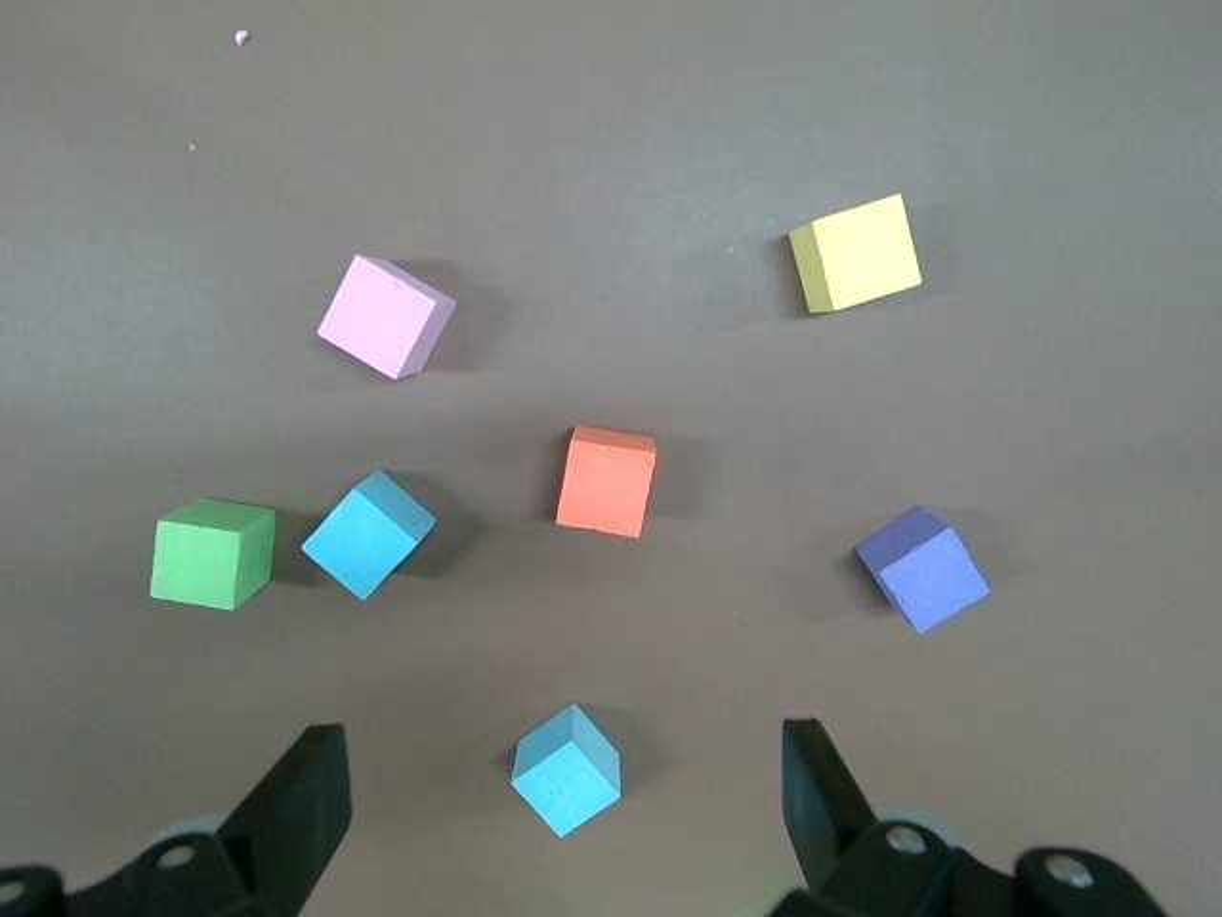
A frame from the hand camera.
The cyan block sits 561 millimeters from the camera.
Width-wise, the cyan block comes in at 80 millimeters.
